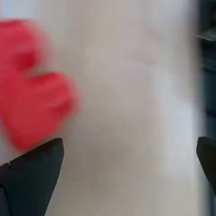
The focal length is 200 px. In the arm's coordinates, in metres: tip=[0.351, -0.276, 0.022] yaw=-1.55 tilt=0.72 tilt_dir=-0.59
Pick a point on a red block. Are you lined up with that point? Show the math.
Red block: pixel (15, 95)
Going straight down, the gripper lands at: (105, 145)
Gap right in the image ≈ -0.060 m
Gap up in the image ≈ 0.021 m
Image right, in the arm's axes = (cos(yaw), sin(yaw)) = (cos(-1.55), sin(-1.55)) = (0.021, -1.000)
Image up, in the arm's axes = (-sin(yaw), cos(yaw)) = (1.000, 0.021)
Move = gap right * image right + gap up * image up = -0.060 * (0.021, -1.000) + 0.021 * (1.000, 0.021) = (0.020, 0.060) m
Goal = tip + move = (0.351, -0.276) + (0.020, 0.060) = (0.371, -0.216) m
Length of the move = sqrt(0.020^2 + 0.060^2) = 0.063 m
Lined up (within 0.02 m)? 0.063 >= 0.02, so no
